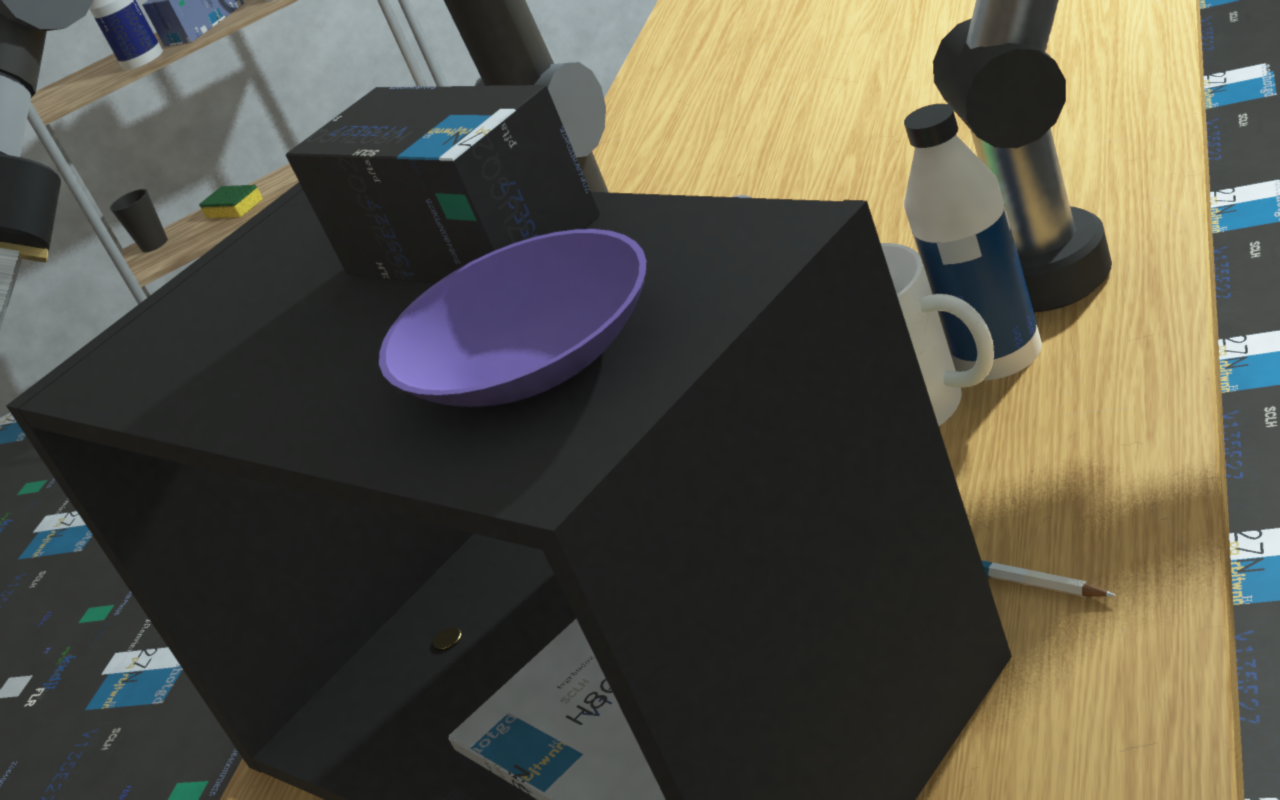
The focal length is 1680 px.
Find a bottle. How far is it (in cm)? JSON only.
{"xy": [967, 243], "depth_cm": 101.3}
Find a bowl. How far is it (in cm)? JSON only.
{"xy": [516, 319], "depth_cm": 73.9}
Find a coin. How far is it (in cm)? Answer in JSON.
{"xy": [447, 639], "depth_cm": 102.0}
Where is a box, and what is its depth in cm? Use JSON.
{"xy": [441, 177], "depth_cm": 74.9}
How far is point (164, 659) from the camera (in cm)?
233.7
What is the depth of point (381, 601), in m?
1.056
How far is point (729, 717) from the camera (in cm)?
69.1
